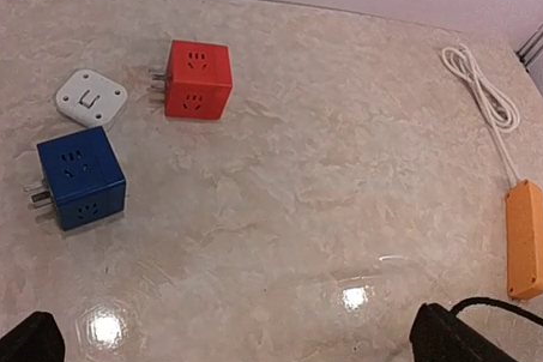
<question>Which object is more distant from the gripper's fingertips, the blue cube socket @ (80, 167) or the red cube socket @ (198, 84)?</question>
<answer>the red cube socket</answer>
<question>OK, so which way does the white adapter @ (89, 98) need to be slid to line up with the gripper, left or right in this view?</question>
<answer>right</answer>
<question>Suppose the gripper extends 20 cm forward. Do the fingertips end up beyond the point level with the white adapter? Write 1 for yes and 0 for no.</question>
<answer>0</answer>
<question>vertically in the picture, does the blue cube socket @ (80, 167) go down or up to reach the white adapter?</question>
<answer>up</answer>
